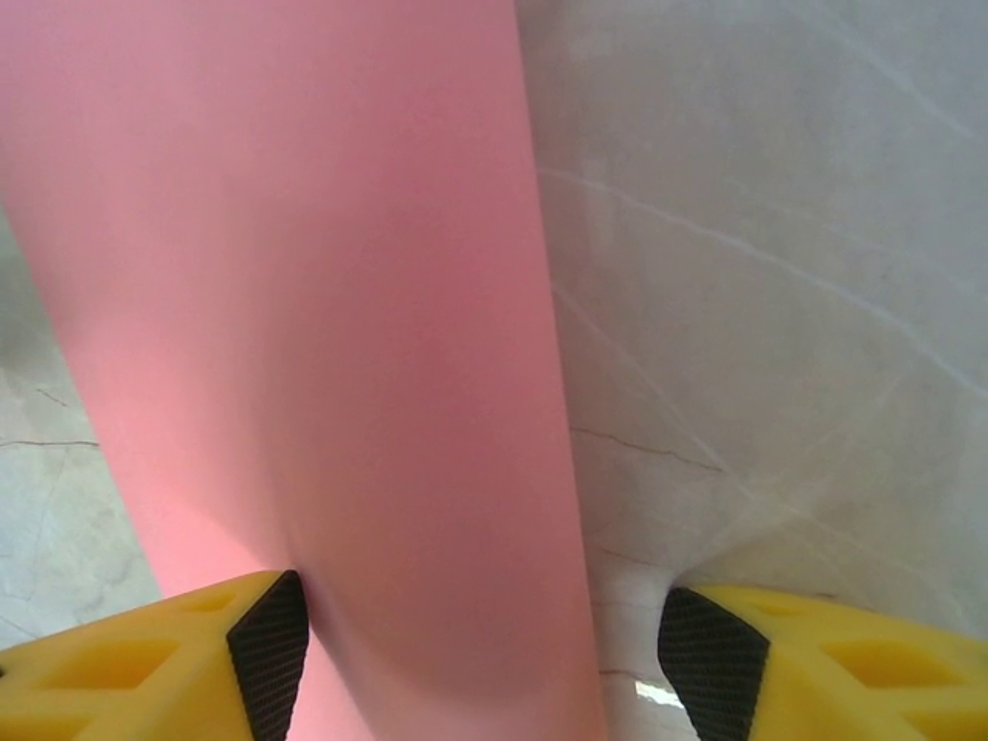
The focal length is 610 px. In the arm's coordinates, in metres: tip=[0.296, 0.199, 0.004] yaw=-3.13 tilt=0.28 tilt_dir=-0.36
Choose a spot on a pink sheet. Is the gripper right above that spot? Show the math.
Pink sheet: pixel (272, 201)
Where the gripper would land: (496, 601)
Gap right in the image ≈ -0.026 m
Gap up in the image ≈ 0.059 m
Image right, in the arm's axes = (cos(yaw), sin(yaw)) = (cos(-3.13), sin(-3.13)) = (-1.000, -0.012)
Image up, in the arm's axes = (-sin(yaw), cos(yaw)) = (0.012, -1.000)
Move = gap right × image right + gap up × image up = -0.026 × (-1.000, -0.012) + 0.059 × (0.012, -1.000) = (0.027, -0.059) m
Target = tip + move = (0.296, 0.199) + (0.027, -0.059) = (0.323, 0.140) m
Distance to move = √(0.027² + (-0.059)²) = 0.065 m
Lined up (within 0.02 m)? 0.065 ≥ 0.02, so no
